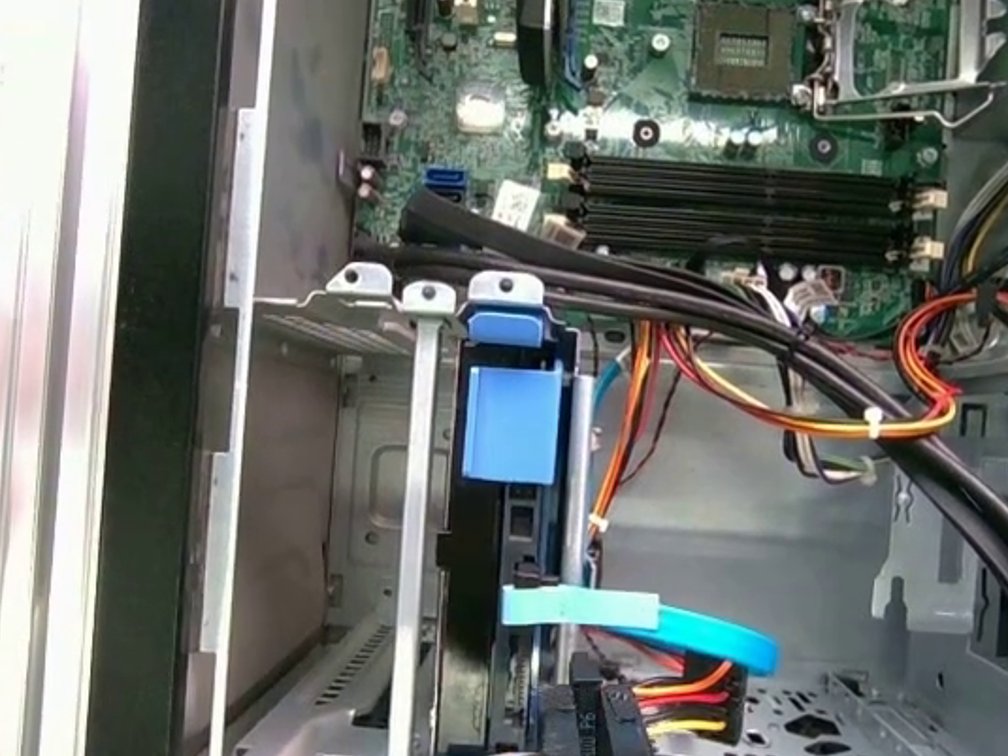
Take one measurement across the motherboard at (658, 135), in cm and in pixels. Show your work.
True span ≈ 24.6 cm
Opposite edges: (363, 118), (943, 152)
Apparent span = √((943 − 363)² + (152 − 118)²) = 581 px
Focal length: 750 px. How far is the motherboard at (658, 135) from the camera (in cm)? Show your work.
Distance = focal length × true span / apparent span = 750 × 24.6 / 581 = 31.8 cm
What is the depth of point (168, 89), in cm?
15.9
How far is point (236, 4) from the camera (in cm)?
16.3
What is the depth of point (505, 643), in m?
0.18
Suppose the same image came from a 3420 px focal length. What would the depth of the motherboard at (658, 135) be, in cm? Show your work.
Distance = focal length × true span / apparent span = 3420 × 24.6 / 581 = 144.8 cm
